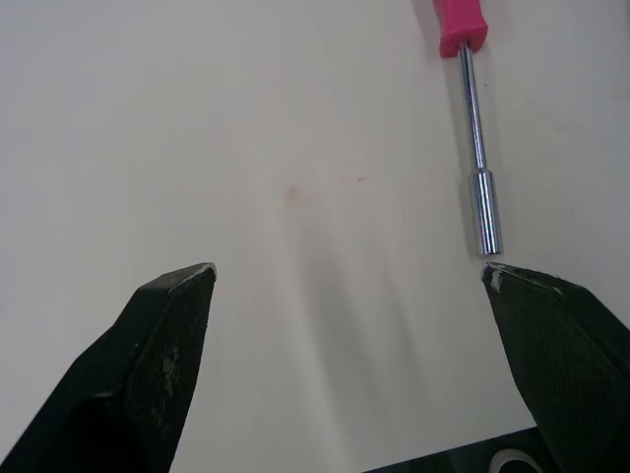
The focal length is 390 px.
<question>Compute the depth of the surface at (368, 187) in camera coordinates.</question>
<answer>17.9cm</answer>
<question>The surface at (497, 254) and the surface at (508, 324): which one is nearer to the camera?</question>
<answer>The surface at (508, 324)</answer>
<question>What distance separates the surface at (371, 395) from the camera?</question>
<answer>16.5cm</answer>
<question>What is the distance between the camera and the surface at (420, 90)?</question>
<answer>17.9cm</answer>
